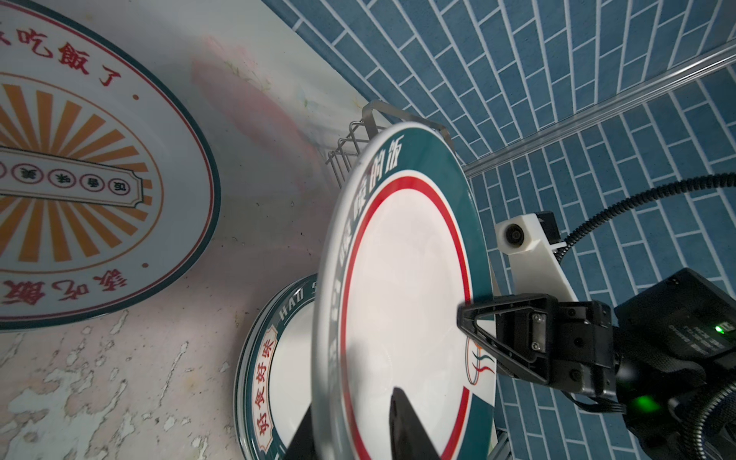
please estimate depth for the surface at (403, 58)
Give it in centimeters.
50.0 centimeters

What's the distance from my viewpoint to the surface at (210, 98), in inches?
10.8 inches

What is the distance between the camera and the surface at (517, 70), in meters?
0.547 meters

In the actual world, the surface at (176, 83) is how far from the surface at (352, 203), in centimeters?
28.7 centimeters

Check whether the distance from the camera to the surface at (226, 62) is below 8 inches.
no

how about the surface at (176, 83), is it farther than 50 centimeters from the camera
no

